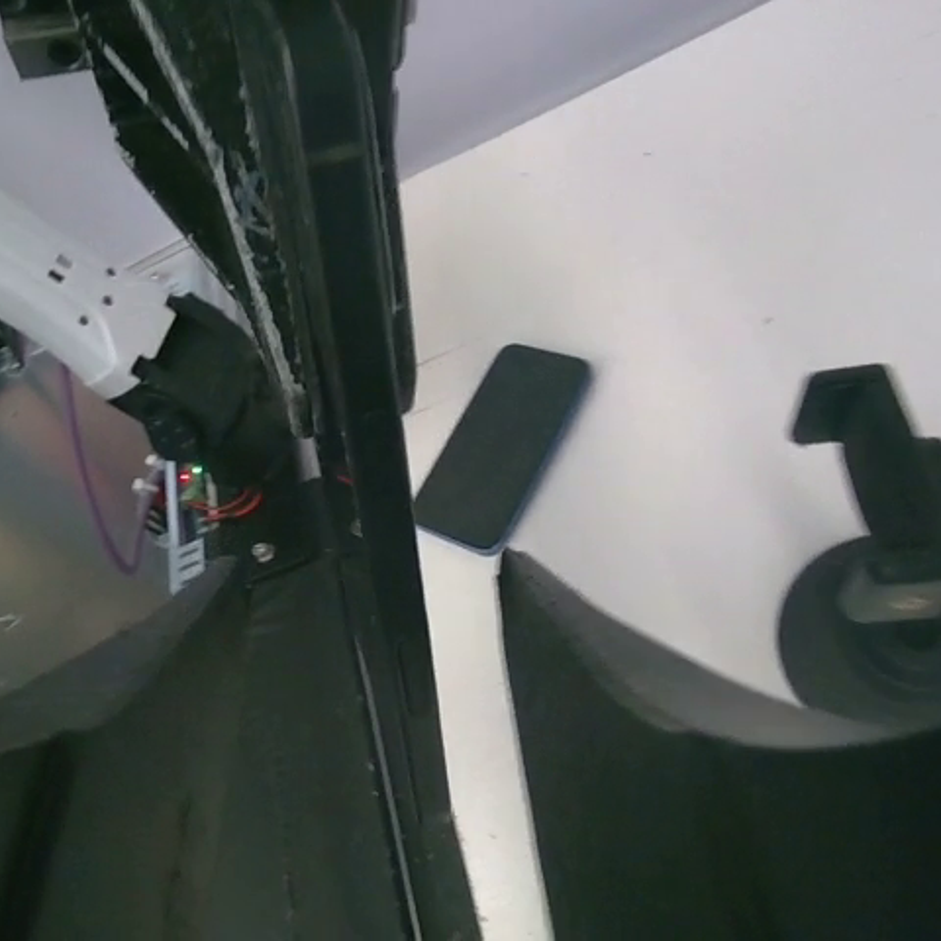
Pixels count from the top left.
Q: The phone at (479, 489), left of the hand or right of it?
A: right
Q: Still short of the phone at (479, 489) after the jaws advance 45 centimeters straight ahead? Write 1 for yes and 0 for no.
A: 0
